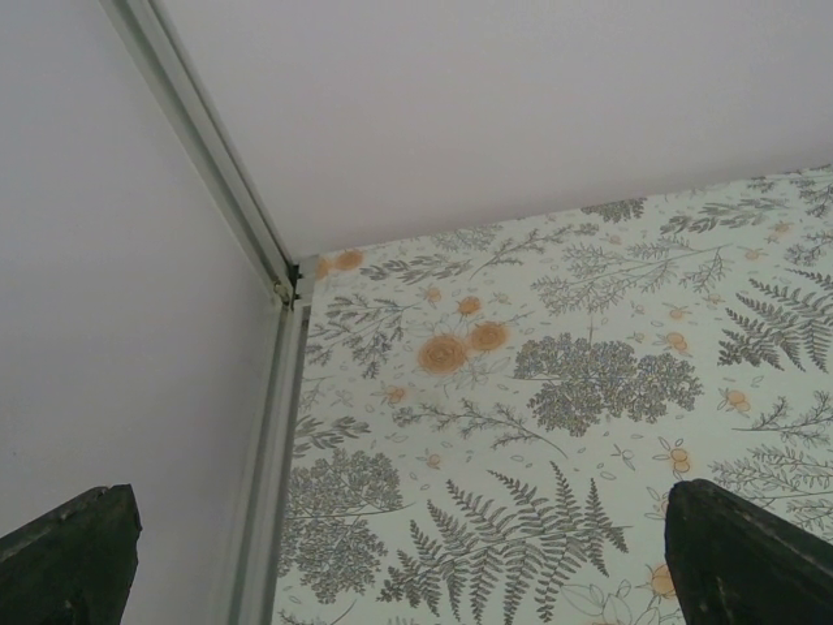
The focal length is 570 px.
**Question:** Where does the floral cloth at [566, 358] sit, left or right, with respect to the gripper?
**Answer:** The floral cloth? right.

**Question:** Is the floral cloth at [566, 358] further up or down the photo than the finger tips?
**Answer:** In the photo, the floral cloth at [566, 358] appears further up.

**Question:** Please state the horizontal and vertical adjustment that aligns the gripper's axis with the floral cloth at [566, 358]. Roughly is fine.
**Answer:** Shift 13 cm to the right and 14 cm down.

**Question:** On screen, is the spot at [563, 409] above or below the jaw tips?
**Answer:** In the image, the spot at [563, 409] is above the jaw tips.

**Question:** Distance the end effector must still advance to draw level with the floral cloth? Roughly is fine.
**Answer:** Estimated 31 cm.

